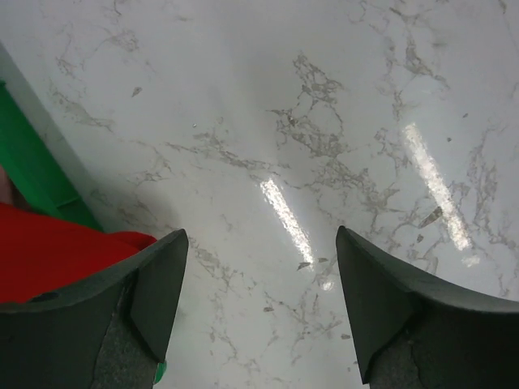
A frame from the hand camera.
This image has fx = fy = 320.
Sideways distance, fingertips to the green bin at column 32, row 174?
20.3 cm left.
What's the remaining forward stroke to the green bin at column 32, row 174?
About 11.1 cm.
